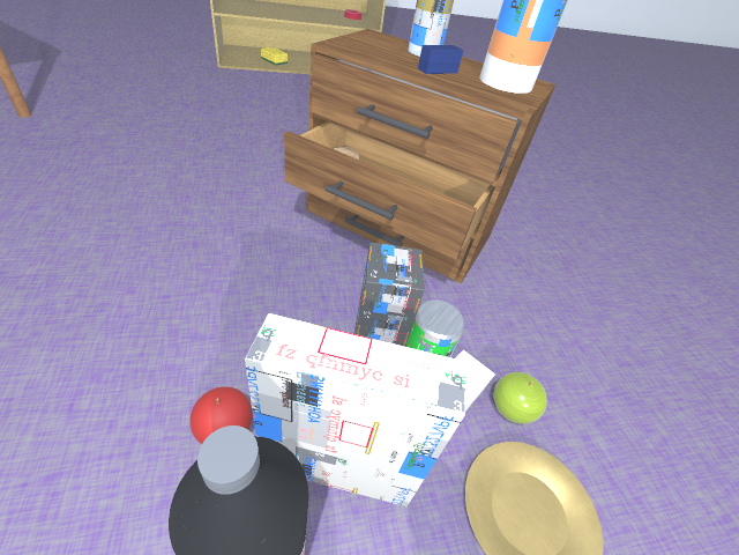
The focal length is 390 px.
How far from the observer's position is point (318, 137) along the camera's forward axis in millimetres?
764

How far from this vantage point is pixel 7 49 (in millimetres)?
1324

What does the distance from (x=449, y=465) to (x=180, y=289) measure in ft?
1.69

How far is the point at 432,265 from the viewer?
786mm

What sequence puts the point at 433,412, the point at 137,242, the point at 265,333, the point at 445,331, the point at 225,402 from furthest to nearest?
the point at 137,242 > the point at 445,331 > the point at 225,402 > the point at 265,333 > the point at 433,412

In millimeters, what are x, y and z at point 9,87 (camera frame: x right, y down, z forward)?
(-886, -468, 972)

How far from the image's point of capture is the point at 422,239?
0.66 metres

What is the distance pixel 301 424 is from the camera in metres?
0.39

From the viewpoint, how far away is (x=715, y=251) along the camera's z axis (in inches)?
39.71

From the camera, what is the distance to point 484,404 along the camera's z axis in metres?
0.60

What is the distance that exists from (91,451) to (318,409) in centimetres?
32.8

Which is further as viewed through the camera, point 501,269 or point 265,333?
point 501,269

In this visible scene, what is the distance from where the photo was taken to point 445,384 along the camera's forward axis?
1.105ft

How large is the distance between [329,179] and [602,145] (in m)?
1.21

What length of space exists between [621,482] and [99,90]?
5.177ft

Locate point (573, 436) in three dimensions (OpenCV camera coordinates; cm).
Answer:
(30.1, 23.5, 58.4)

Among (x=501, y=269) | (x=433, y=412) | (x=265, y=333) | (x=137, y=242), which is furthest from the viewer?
(x=501, y=269)

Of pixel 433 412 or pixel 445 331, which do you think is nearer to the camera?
pixel 433 412

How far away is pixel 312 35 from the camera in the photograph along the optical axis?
5.527 feet

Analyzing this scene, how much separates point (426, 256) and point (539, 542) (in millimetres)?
482

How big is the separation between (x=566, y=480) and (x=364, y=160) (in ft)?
2.21

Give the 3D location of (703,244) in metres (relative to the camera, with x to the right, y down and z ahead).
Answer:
(0.869, -0.086, 1.025)

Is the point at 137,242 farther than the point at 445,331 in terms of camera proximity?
Yes
